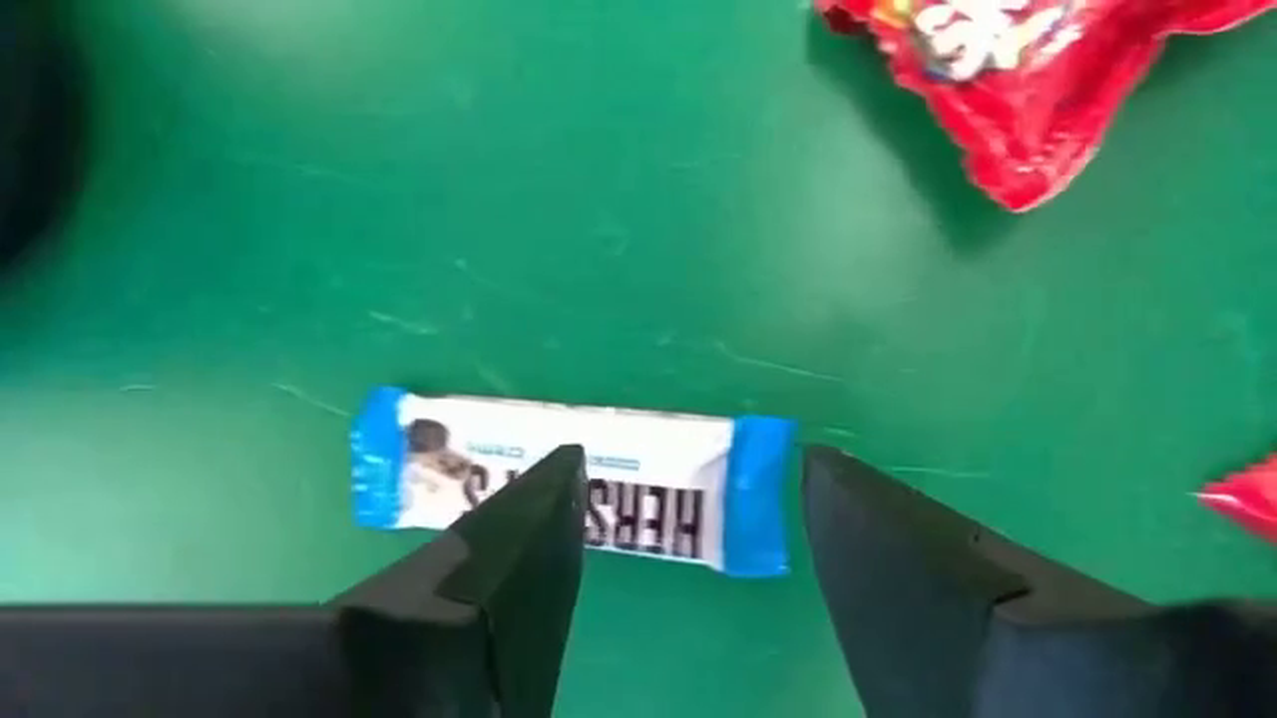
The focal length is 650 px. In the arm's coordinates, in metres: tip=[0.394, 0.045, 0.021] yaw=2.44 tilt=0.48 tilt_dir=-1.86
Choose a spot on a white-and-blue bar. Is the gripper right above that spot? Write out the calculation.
White-and-blue bar: pixel (659, 497)
Where the gripper would land: (717, 467)
Gap right in the image ≈ -0.013 m
Gap up in the image ≈ -0.007 m
Image right, in the arm's axes = (cos(yaw), sin(yaw)) = (cos(2.44), sin(2.44)) = (-0.764, 0.645)
Image up, in the arm's axes = (-sin(yaw), cos(yaw)) = (-0.645, -0.764)
Move = gap right × image right + gap up × image up = -0.013 × (-0.764, 0.645) + (-0.007) × (-0.645, -0.764) = (0.014, -0.003) m
Goal = tip + move = (0.394, 0.045) + (0.014, -0.003) = (0.408, 0.042) m
Distance to move = √(0.014² + (-0.003)²) = 0.014 m
Lined up (within 0.02 m)? 0.014 < 0.02, so yes
